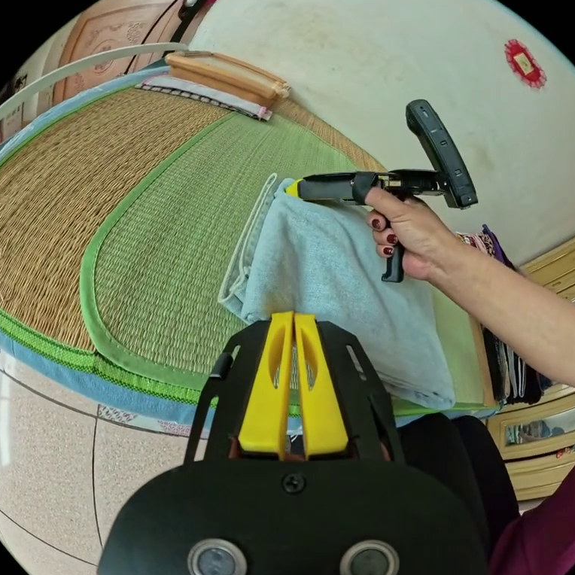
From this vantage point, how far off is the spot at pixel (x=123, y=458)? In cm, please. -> 56.8 centimetres.
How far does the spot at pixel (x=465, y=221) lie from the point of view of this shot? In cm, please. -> 145.7 centimetres.
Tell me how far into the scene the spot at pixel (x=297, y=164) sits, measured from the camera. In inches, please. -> 24.9 inches.
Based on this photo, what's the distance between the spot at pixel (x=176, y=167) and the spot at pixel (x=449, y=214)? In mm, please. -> 1964 millimetres.
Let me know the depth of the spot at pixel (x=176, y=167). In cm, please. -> 36.8 centimetres.
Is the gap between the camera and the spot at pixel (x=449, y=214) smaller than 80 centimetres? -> No.
